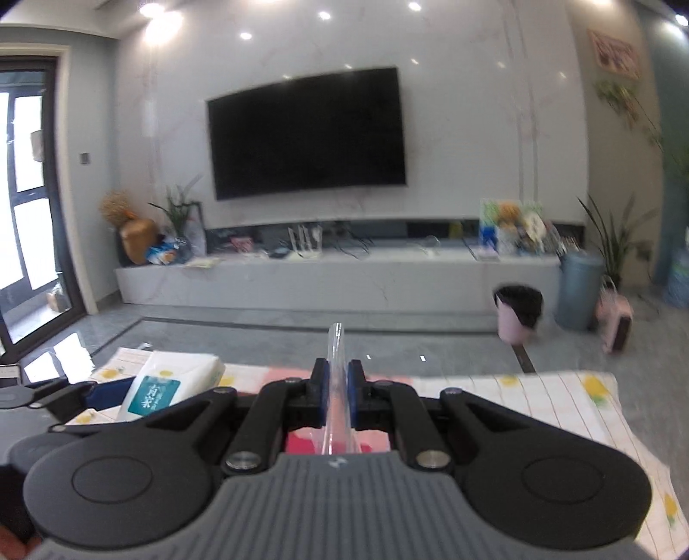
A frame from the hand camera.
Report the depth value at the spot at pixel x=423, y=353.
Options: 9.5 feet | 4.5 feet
4.5 feet

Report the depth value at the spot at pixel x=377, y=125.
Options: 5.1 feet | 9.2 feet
5.1 feet

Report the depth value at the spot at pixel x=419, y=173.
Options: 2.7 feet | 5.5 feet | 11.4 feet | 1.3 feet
5.5 feet

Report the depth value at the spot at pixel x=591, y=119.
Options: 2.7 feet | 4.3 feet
4.3 feet

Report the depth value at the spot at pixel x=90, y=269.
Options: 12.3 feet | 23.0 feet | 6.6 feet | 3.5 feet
6.6 feet

